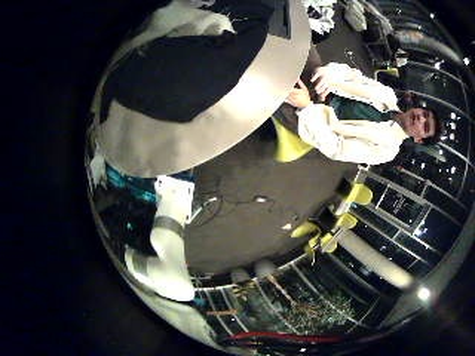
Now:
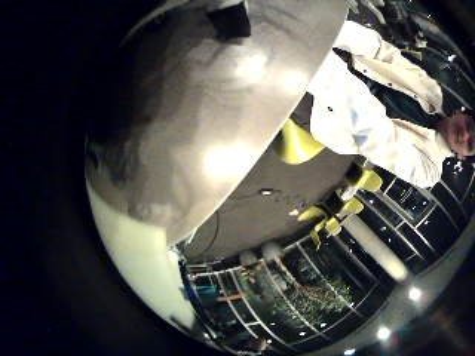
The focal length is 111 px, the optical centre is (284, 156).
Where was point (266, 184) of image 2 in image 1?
[261, 191]
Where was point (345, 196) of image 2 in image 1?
[337, 212]
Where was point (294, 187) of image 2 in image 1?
[287, 198]
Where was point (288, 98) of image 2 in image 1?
[282, 97]
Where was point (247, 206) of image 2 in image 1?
[242, 214]
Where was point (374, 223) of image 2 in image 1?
[371, 237]
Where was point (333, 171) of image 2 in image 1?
[324, 185]
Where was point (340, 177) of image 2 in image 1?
[331, 191]
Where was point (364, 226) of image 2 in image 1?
[360, 241]
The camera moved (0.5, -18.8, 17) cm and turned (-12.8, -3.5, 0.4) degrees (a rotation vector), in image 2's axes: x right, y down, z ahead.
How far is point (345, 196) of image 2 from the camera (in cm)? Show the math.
Same point in image 1: (337, 212)
Lens distortion: too large to triangulate
Depth by eye: about 296.7 cm
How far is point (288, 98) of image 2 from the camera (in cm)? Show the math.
Same point in image 1: (282, 97)
Lens distortion: too large to triangulate
Depth by eye: about 8.7 cm
